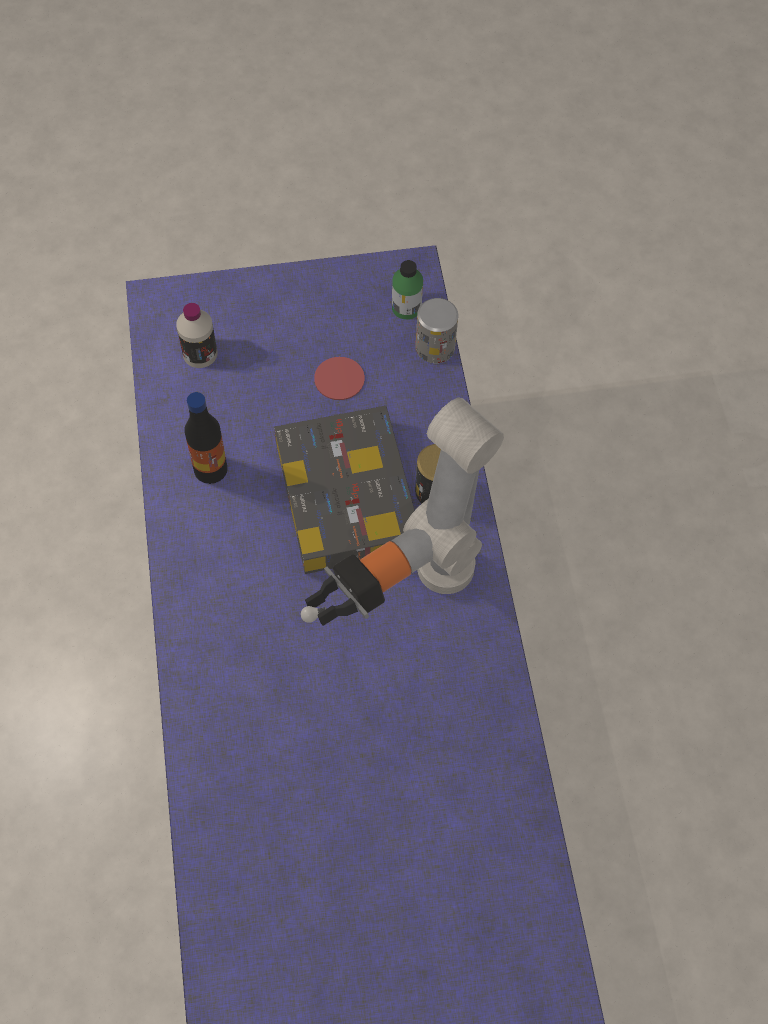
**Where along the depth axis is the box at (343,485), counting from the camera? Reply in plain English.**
About 7.5 feet.

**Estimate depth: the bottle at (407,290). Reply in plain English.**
8.0 feet or so.

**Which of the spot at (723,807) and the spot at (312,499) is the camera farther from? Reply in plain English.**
Farther: the spot at (723,807)

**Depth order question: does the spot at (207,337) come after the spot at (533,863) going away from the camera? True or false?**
True

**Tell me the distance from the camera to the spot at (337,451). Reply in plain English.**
Approximately 7.6 feet.

